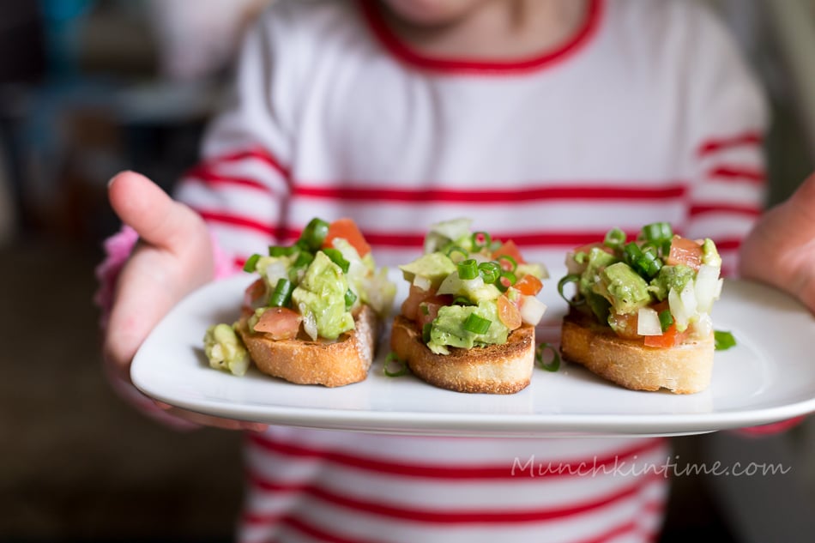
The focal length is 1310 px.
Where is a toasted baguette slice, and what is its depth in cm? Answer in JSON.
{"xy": [636, 358], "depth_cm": 49.1}
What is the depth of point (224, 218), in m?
0.668
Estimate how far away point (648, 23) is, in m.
0.700
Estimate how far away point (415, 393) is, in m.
0.490
